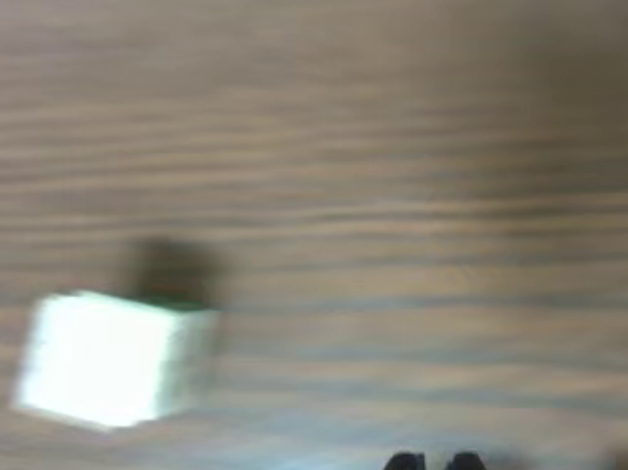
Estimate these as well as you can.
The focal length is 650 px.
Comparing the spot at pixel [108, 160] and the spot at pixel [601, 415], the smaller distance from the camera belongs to the spot at pixel [601, 415].
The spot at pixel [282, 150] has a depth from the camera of 8 inches.
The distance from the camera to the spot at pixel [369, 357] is 8 inches.
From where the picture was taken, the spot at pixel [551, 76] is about 7 inches away.
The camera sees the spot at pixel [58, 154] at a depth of 9 inches.
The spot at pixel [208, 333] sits 8 inches from the camera.
